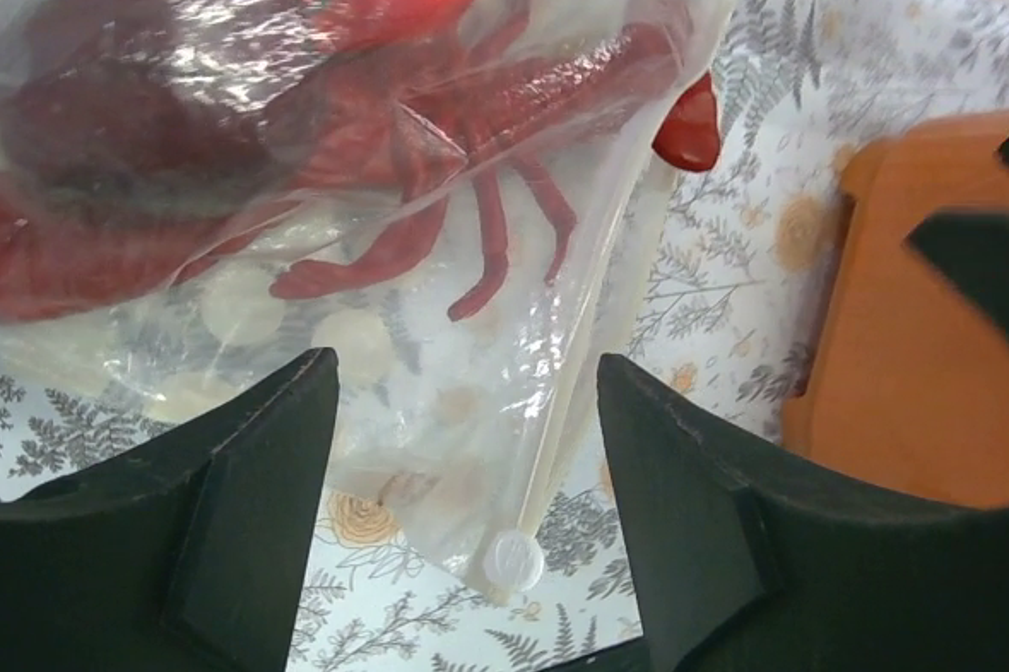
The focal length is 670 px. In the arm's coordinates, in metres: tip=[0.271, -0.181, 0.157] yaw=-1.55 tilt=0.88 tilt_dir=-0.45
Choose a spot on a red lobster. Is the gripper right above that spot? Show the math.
Red lobster: pixel (464, 108)
Going straight down, the gripper lands at: (306, 292)
Offset right in the picture: about 0.037 m
Offset up in the picture: about 0.067 m
Picture right, in the arm's axes = (cos(yaw), sin(yaw)) = (cos(-1.55), sin(-1.55)) = (0.021, -1.000)
Picture up, in the arm's axes = (-sin(yaw), cos(yaw)) = (1.000, 0.021)
Move = offset right * picture right + offset up * picture up = 0.037 * (0.021, -1.000) + 0.067 * (1.000, 0.021) = (0.068, -0.036) m
Target = tip + move = (0.271, -0.181) + (0.068, -0.036) = (0.339, -0.217) m
Distance to move = sqrt(0.068^2 + (-0.036)^2) = 0.077 m
Lined up (within 0.02 m)? 0.077 >= 0.02, so no
